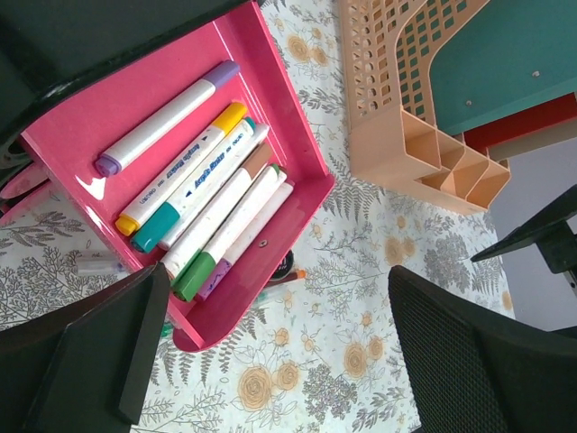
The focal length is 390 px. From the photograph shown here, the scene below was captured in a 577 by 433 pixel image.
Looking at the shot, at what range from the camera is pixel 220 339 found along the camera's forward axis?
0.214 meters

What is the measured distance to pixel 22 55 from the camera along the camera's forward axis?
0.137m

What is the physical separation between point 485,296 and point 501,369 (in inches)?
28.61

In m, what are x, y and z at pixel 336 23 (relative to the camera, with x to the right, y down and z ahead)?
(0.075, -0.300, 0.606)

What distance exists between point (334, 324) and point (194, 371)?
18.3cm

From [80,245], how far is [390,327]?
0.395 metres

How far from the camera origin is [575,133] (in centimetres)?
60.4

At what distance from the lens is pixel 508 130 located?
61.0 cm

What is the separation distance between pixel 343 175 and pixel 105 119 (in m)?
0.370

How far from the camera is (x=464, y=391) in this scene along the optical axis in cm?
8.6

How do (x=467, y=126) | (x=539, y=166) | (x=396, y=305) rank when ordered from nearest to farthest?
(x=396, y=305)
(x=467, y=126)
(x=539, y=166)

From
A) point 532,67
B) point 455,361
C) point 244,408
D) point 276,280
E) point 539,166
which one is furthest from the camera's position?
point 539,166

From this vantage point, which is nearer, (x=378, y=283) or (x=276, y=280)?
(x=276, y=280)

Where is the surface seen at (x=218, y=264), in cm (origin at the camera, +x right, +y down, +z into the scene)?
(-4.5, 3.1, 25.1)

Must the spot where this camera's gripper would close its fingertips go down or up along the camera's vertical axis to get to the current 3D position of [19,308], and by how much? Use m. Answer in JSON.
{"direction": "down", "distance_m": 0.045}

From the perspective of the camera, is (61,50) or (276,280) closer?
(61,50)

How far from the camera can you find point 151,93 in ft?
0.731

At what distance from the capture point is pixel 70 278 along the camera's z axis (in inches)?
11.43

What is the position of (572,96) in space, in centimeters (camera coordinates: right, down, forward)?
(39.8, -16.7, 54.6)

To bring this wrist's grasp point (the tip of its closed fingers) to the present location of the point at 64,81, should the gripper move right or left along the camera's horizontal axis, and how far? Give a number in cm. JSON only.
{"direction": "left", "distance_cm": 7.8}

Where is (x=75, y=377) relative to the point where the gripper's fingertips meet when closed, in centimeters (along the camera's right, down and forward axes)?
(-4.1, 1.4, -6.8)

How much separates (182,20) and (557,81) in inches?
19.81

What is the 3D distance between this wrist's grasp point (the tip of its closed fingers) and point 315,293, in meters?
0.309

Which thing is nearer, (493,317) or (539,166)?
(493,317)

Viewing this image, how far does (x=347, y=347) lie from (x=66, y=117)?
0.387 meters

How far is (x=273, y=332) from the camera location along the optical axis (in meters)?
0.399

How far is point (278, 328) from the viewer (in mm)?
403
